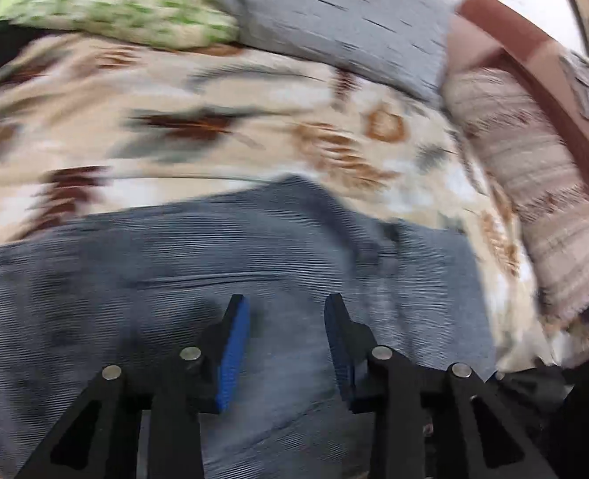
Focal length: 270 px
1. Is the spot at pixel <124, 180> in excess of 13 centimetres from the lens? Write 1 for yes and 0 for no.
1
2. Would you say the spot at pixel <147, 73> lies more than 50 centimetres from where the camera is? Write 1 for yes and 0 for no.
0
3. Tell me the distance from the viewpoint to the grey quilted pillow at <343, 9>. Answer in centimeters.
39.0
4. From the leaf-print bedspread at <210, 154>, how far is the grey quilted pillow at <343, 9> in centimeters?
43.9
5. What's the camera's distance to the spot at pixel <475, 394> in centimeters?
5.5
